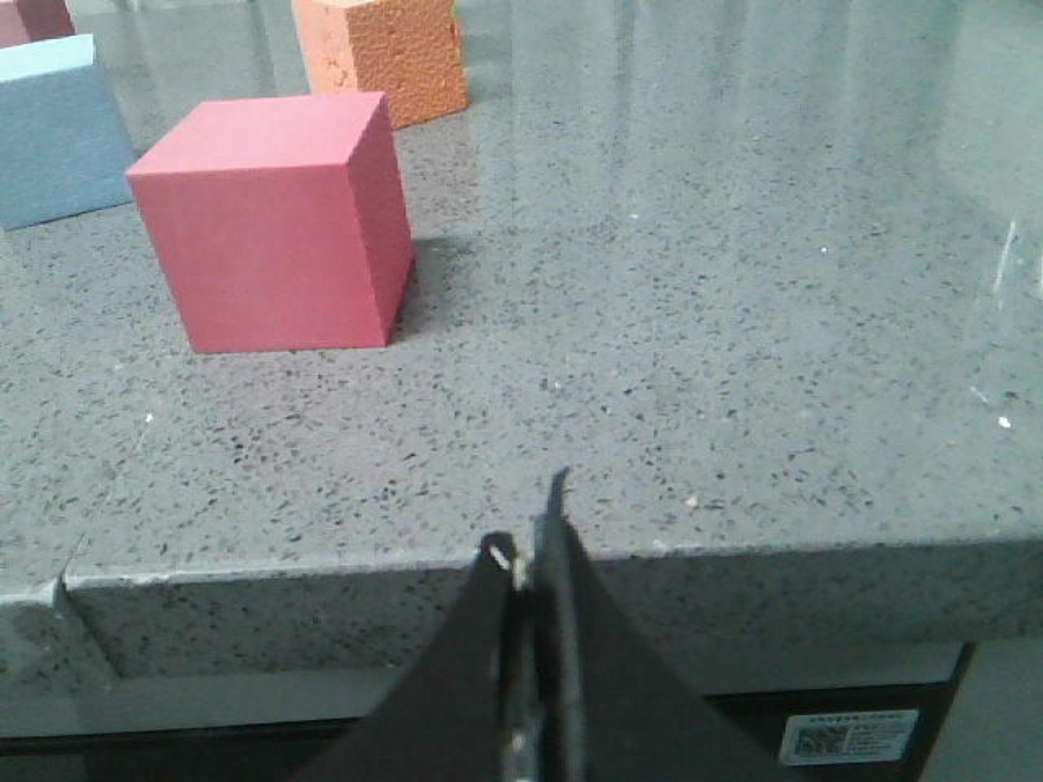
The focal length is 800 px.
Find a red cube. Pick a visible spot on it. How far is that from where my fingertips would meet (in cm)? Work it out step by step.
Where the fingertips would meet: at (536, 592), depth ≈ 11.7 cm
Red cube: at (276, 220), depth ≈ 22.5 cm
Forward = object depth - fingertip depth = 22.5 - 11.7 = 10.8 cm
Right of the fingertips ≈ -7.0 cm
Down from the fingertips ≈ -7.4 cm
Straight-line distance = √(forward² + right² + down²) = √(10.8² + (-7.0)² + (-7.4)²) = 14.8 cm
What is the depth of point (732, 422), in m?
0.207
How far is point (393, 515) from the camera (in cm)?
19.1
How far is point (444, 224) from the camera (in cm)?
31.6
